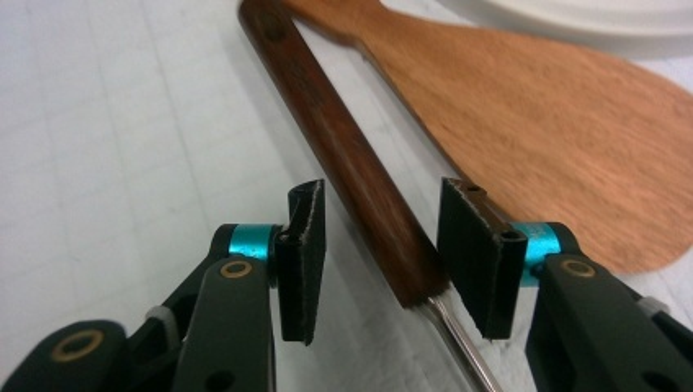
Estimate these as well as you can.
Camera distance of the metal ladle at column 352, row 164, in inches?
Approximately 4.3 in.
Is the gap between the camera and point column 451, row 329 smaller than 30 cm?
Yep
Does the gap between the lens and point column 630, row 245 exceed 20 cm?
Nope
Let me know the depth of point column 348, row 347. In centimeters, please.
Approximately 10.8 cm.
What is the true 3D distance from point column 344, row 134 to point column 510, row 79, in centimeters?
That's roughly 6.3 cm.
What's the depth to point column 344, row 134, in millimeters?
Depth: 118 mm.
